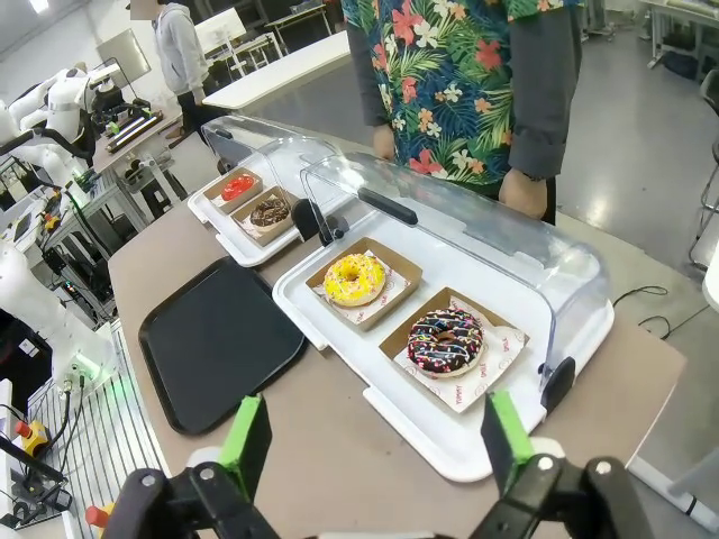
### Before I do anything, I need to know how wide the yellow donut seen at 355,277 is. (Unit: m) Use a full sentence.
From the image, the width of the yellow donut seen at 355,277 is estimated at 0.095 metres.

